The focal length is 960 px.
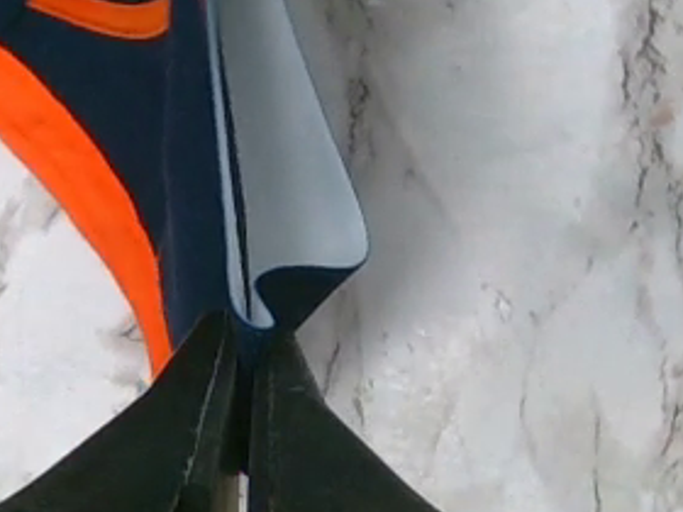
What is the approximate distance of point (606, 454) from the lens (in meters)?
0.26

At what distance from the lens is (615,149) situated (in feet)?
0.84

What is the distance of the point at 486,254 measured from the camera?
266 mm

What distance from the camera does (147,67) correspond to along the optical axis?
26.9cm

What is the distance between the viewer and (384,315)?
27.3 cm

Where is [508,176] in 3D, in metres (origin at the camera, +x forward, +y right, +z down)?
(0.263, 0.045, -0.022)

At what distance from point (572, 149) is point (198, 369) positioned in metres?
0.17

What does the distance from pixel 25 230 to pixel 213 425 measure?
8.84 inches

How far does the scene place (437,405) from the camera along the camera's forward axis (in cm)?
27.0

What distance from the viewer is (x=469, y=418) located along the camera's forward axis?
10.54 inches

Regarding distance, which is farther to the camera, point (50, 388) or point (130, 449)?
point (50, 388)

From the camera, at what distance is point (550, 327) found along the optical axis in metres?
0.26

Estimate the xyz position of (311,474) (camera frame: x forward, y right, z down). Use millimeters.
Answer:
(85, -3, 19)

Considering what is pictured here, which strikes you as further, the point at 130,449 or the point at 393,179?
the point at 393,179

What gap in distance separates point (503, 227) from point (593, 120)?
3.7 cm

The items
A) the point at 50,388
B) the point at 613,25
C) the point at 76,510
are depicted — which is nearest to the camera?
the point at 76,510

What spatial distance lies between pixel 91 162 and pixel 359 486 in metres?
0.21

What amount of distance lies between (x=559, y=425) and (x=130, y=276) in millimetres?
128

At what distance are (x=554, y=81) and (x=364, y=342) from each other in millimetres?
89

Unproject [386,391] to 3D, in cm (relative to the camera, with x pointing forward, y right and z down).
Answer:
(27.4, 1.3, 3.8)

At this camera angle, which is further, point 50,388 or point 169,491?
point 50,388

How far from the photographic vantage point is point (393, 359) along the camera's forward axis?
0.27 metres

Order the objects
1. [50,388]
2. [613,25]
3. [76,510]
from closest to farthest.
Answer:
1. [76,510]
2. [613,25]
3. [50,388]
